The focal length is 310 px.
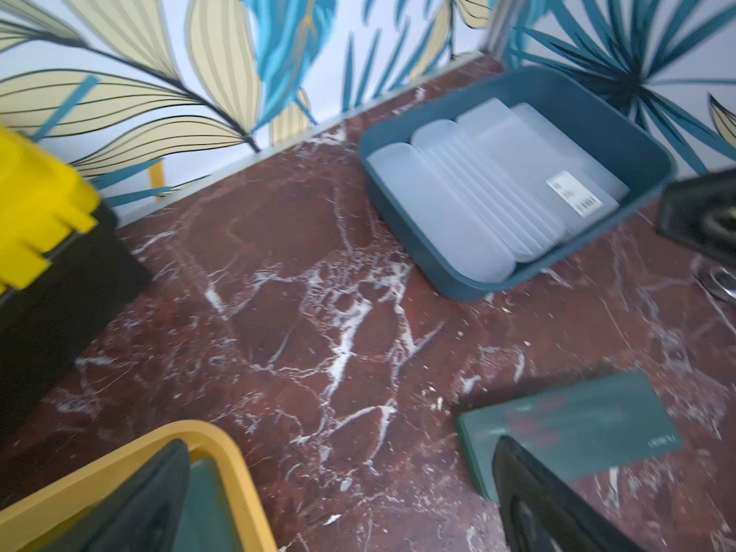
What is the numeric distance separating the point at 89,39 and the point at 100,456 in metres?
0.381

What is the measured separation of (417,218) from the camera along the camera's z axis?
14.65 inches

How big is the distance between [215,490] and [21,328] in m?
0.206

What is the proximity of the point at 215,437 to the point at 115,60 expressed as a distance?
1.212 feet

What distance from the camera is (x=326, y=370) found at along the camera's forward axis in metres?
0.333

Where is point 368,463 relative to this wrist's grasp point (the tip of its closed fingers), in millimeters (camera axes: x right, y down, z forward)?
(8, 119, 205)

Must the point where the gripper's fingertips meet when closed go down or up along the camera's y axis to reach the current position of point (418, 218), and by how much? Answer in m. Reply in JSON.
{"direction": "up", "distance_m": 0.114}

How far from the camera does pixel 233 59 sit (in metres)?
0.377

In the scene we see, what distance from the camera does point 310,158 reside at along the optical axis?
1.530ft

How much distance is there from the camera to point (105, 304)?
0.999 ft

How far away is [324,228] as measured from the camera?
1.356 feet

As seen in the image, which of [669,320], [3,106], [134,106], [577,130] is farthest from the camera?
[577,130]

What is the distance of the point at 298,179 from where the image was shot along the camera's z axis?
1.467 feet

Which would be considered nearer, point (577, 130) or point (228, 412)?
point (228, 412)

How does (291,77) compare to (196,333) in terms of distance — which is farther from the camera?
(291,77)

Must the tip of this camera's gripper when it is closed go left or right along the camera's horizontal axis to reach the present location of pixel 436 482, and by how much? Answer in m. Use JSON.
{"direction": "right", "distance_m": 0.072}

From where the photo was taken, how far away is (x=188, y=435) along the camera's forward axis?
0.231m

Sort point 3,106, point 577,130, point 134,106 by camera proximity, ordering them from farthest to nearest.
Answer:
point 577,130, point 134,106, point 3,106

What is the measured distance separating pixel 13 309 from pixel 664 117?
2.769 feet

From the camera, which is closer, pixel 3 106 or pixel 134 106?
pixel 3 106

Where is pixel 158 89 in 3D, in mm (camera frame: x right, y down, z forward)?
(-250, -208, 344)

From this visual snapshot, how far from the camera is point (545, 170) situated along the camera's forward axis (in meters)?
0.413

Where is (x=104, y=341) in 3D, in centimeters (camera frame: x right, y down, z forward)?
(-29.4, 6.8, 31.8)

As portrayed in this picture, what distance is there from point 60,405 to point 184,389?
12.4 cm

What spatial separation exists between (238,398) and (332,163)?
330 mm

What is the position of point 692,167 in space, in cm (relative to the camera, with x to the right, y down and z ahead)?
(51.1, -16.1, 53.8)

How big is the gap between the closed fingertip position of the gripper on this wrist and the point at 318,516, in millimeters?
240
